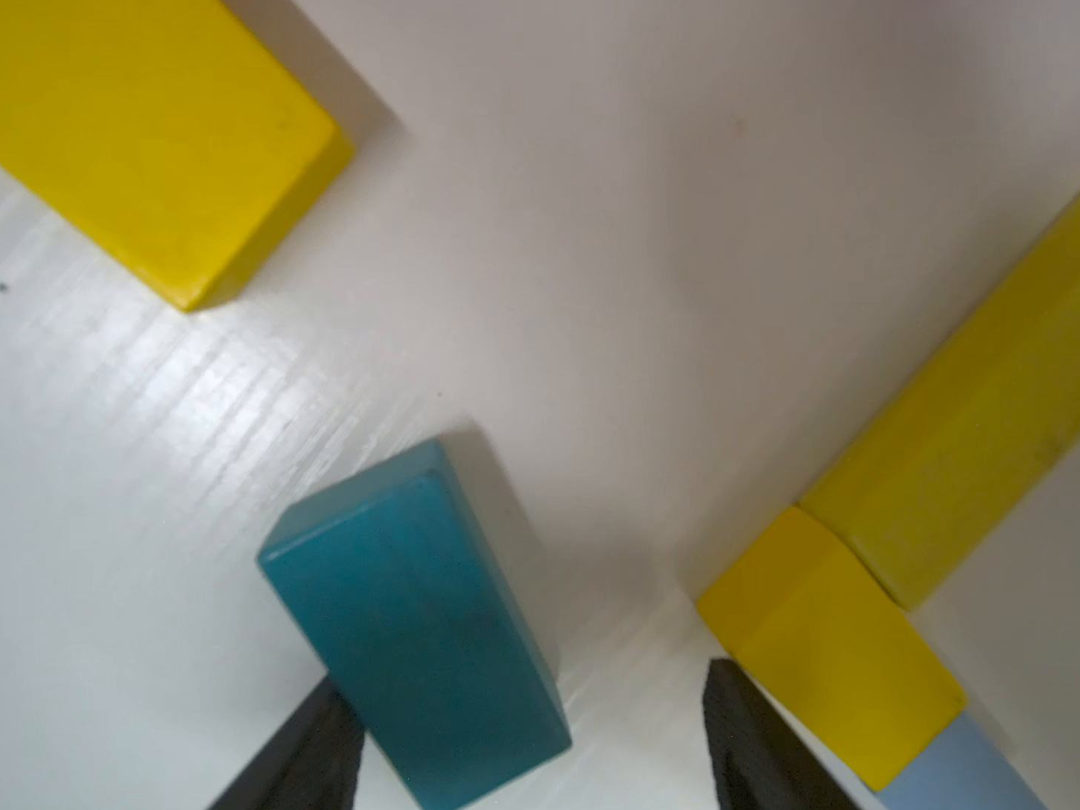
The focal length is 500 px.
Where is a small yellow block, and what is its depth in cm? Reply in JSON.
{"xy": [798, 612], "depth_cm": 9.7}
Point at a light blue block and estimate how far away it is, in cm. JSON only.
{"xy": [376, 559], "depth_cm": 7.6}
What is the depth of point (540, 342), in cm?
8.8
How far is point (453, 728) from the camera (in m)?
0.085
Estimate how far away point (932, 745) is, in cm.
11.9
